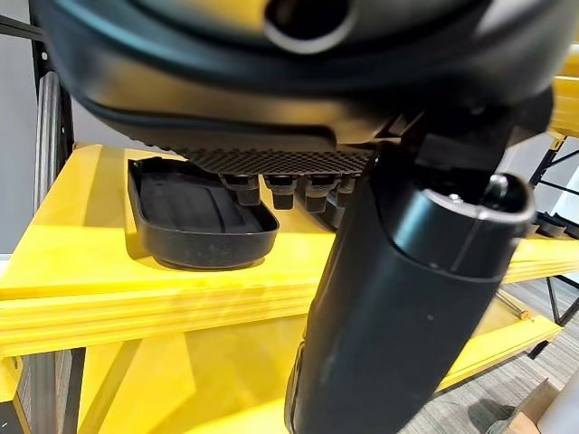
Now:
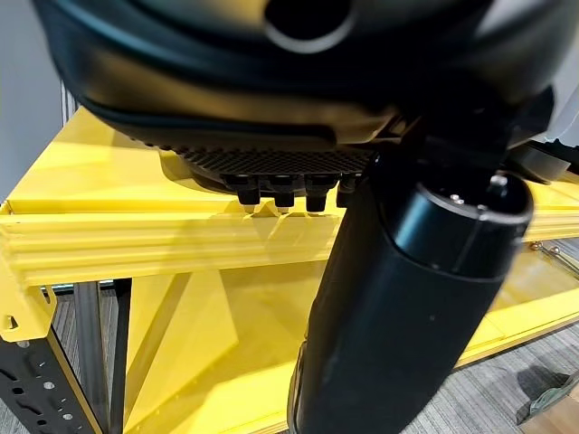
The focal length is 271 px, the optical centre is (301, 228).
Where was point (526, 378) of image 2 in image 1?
[476, 412]
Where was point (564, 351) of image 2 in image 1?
[509, 383]
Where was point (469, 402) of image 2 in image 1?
out of view
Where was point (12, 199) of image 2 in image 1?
[7, 285]
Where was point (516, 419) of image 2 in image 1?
out of view
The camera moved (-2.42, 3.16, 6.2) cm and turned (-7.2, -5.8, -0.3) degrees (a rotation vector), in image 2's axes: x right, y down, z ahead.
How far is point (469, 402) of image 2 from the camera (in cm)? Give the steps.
Match in image 1: out of view, so can't triangulate
Depth ≈ 64.5 cm
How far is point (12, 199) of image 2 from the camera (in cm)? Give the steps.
Match in image 1: (7, 285)
Lens distortion: small
Without the rotation = (7, 285) rotated by (7.2, 5.8, 0.3) degrees = (65, 245)
Disparity in x = 65 - 12 = 53 px
Pixels from centre = 65 - 301 = -236 px
Depth = (focal length · move right - pixels from centre · move ahead) / disparity = (271 · (-2.42) - (-236) · 6.2) / 53 = (-655.82 - (-1463.2)) / 53 = 807.38 / 53 = 15.2 cm
